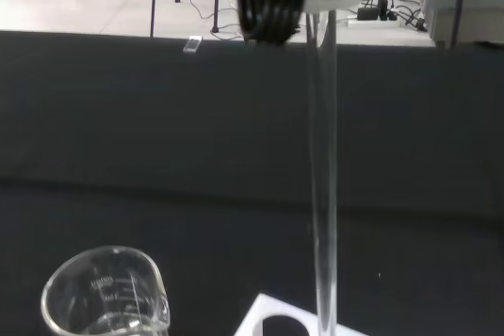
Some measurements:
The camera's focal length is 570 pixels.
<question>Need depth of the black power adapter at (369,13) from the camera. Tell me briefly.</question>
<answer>The black power adapter at (369,13) appears at a camera distance of 2582mm.</answer>
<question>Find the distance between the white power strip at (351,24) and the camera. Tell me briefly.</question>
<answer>From the lens, the white power strip at (351,24) is about 2566mm away.</answer>
